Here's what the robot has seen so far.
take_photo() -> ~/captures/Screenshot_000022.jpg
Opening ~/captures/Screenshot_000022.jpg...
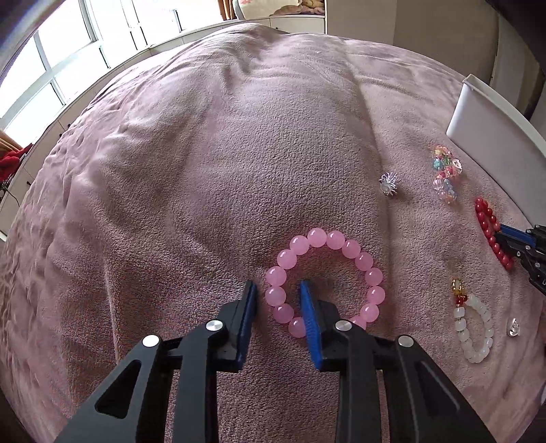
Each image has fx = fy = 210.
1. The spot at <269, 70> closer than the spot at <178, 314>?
No.
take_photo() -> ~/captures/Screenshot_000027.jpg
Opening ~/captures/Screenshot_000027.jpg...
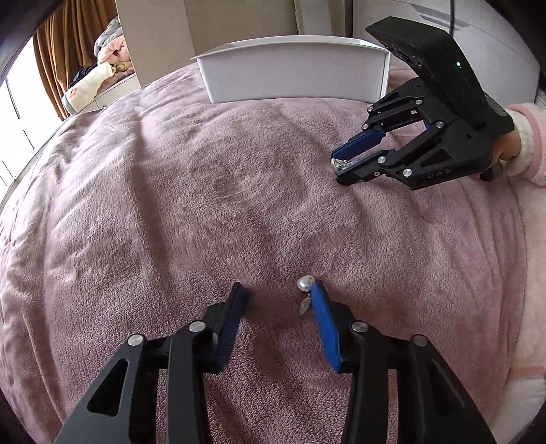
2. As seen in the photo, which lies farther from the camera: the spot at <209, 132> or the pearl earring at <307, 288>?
The spot at <209, 132>, by depth.
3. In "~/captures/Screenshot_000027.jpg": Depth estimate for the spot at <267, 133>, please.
Roughly 21.2 cm from the viewpoint.
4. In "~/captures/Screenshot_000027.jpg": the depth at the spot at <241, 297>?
Somewhere near 11.2 cm.
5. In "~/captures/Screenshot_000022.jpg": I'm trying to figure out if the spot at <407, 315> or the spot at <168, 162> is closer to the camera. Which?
The spot at <407, 315>, I think.
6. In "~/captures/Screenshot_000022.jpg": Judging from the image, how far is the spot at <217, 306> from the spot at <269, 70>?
Around 31.7 cm, point to point.
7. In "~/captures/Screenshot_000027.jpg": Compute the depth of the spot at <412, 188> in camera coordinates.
Estimated at 12.8 cm.
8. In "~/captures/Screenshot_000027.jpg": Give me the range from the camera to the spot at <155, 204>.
16.2 cm, roughly.
